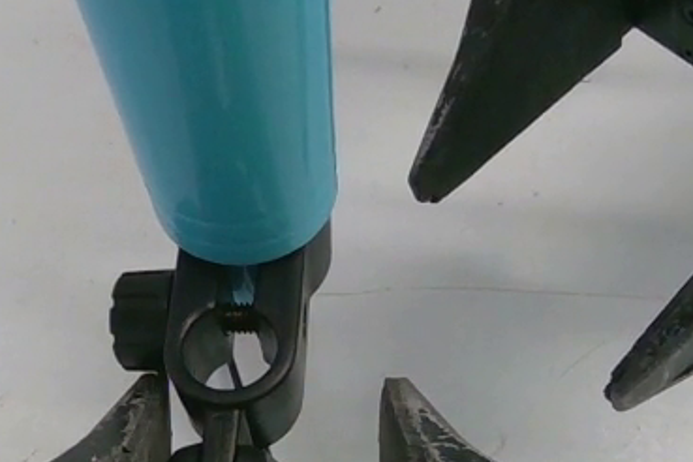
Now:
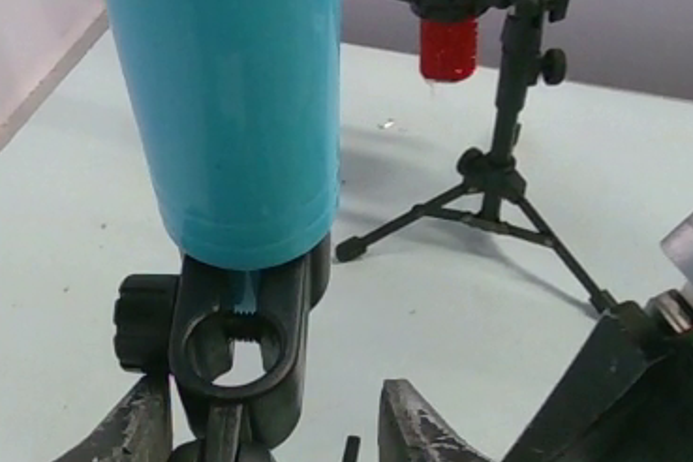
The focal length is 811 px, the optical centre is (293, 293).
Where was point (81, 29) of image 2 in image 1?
out of view
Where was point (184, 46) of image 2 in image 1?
moved
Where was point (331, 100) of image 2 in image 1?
moved
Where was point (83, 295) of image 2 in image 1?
out of view
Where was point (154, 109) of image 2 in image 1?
moved
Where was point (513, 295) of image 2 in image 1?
out of view
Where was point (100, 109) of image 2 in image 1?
out of view
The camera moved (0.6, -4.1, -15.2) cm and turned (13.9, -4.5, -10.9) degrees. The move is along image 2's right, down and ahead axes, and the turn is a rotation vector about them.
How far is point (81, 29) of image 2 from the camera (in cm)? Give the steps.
In image 1: out of view, so can't triangulate
Depth by eye ≈ 82.7 cm
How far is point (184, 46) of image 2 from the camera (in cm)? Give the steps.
In image 1: it moved, so can't triangulate
Depth by eye ≈ 10.1 cm
